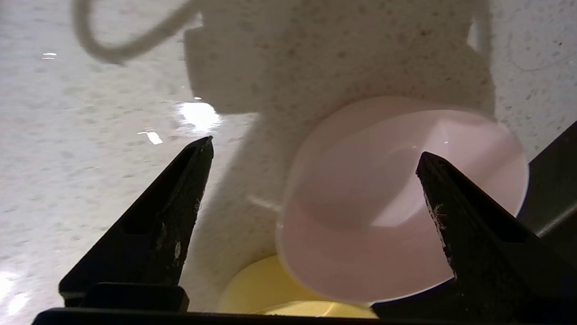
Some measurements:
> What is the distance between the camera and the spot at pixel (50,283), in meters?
~0.210 meters.
